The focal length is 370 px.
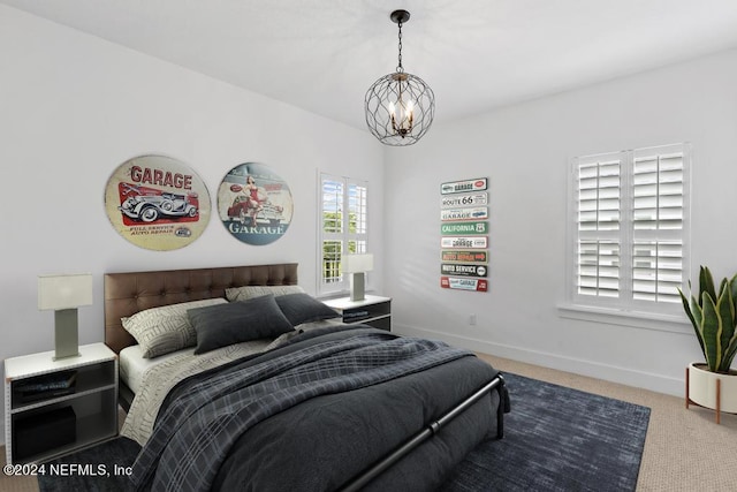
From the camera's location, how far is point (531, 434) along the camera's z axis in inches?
97.7

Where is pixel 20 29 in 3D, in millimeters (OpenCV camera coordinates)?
(-2228, -1385, 2393)

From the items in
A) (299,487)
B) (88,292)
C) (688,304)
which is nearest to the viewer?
(299,487)

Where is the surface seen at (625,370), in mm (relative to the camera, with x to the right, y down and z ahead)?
(2302, 1112, 3346)

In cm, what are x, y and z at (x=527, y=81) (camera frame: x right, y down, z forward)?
(145, -150, 340)

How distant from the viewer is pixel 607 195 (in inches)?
134

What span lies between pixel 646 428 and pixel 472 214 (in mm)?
2468

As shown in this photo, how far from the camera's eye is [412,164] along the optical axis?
4.87 meters

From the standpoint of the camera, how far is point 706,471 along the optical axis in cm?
211

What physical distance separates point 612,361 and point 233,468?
343 cm

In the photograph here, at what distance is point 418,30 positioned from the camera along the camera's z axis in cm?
258

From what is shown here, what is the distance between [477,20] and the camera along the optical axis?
2449 millimetres

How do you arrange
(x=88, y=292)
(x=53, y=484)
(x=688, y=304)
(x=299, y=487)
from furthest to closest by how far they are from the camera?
(x=688, y=304) → (x=88, y=292) → (x=53, y=484) → (x=299, y=487)

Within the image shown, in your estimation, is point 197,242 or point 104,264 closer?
point 104,264

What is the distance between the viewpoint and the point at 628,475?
2.07 metres

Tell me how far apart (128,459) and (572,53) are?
4.11 m

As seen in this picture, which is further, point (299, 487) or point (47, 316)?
point (47, 316)

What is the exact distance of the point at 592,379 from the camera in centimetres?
346

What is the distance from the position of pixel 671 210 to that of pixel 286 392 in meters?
3.33

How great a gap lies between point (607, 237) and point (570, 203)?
0.45 m

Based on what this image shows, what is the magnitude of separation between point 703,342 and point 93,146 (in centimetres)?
466

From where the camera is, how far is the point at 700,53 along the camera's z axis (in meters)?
2.94
